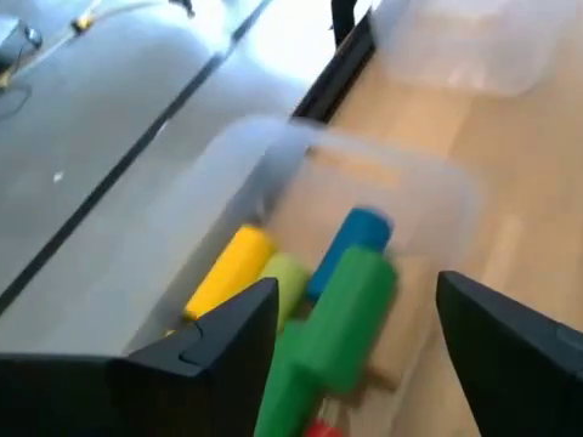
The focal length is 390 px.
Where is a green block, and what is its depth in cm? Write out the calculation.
Position in the image: (343, 327)
Opposite edges: (319, 384), (374, 251)
Span in the image = √((374 − 319)² + (384 − 251)²) = 144 px
Actual span ≈ 6.6 cm
Depth = focal length × actual span / span in the image = 390 × 6.6 / 144 = 17.9 cm
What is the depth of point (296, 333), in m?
0.186
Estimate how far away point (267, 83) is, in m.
1.788
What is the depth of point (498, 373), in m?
0.075
